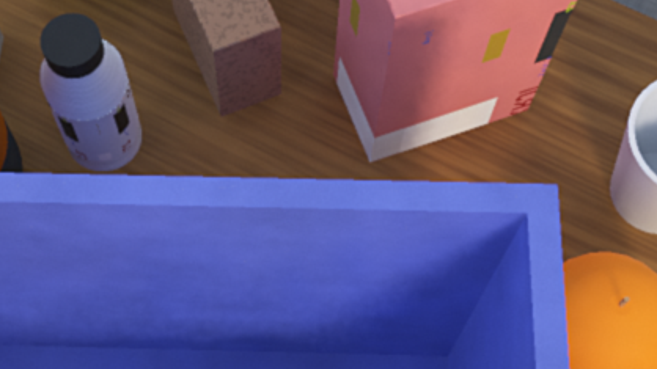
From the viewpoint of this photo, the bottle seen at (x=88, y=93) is 58.1 cm away.
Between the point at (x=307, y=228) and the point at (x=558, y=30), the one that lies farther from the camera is the point at (x=558, y=30).
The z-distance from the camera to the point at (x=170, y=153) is 66.7 cm.
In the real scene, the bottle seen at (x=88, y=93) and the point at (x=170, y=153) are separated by 9.6 cm, point to point.
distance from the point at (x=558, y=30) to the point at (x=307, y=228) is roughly 22.1 cm
